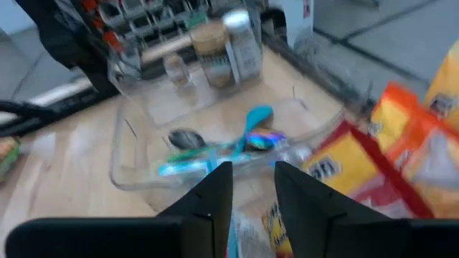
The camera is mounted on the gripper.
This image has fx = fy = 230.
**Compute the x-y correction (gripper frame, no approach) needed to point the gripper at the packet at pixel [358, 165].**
It's 7.6cm to the right and 2.1cm down.

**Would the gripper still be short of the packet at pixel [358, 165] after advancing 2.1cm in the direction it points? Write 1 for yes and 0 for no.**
1

